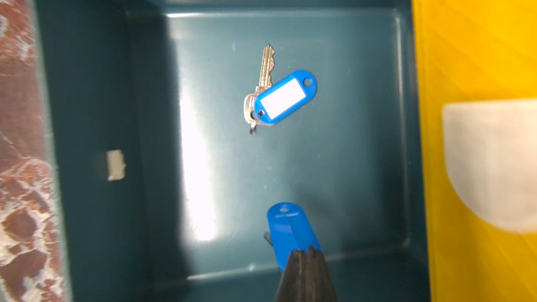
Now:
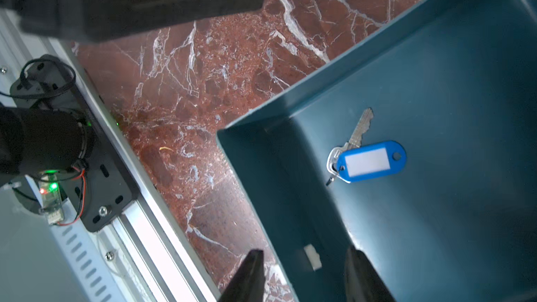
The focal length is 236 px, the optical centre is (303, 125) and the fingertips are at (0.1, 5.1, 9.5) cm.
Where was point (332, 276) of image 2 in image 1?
[136, 200]
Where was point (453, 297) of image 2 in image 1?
[251, 252]
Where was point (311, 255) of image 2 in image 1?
[113, 163]
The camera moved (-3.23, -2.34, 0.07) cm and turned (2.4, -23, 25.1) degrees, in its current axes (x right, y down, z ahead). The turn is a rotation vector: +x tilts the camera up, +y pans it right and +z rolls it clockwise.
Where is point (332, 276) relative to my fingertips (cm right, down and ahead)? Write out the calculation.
Same point in image 1: (136, 200)
Lens distortion: small
Corrected for the turn = (136, 200) rotated by (-2.4, 23, -25.1) degrees = (288, 236)
Shift in x = 288 - 332 = -44 px
Pixels from centre = 288 - 303 = -15 px
Depth = (focal length * move right - pixels from centre * move ahead) / shift = (236 * (-3.23) - (-15) * 0.07) / (-44) = (-762.28 - (-1.05)) / (-44) = -761.23 / (-44) = 17.3 cm
Right of the camera ~ 2.1 cm
Down from the camera ~ 10.3 cm
Offset = (right, down, depth) - fingertips = (2.1, 10.3, 17.3) - (0.1, 5.1, 9.5) = (2.0, 5.2, 7.8) cm
Between the fingers? no
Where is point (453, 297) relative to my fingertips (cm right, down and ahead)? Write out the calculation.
Same point in image 1: (251, 252)
Lens distortion: small, but non-square pixels can throw off triangulation
Estimated depth ~ 16.0 cm
Right of the camera ~ 10.2 cm
Down from the camera ~ 10.9 cm
Offset = (right, down, depth) - fingertips = (10.2, 10.9, 16.0) - (0.1, 5.1, 9.5) = (10.1, 5.8, 6.5) cm
Between the fingers? no
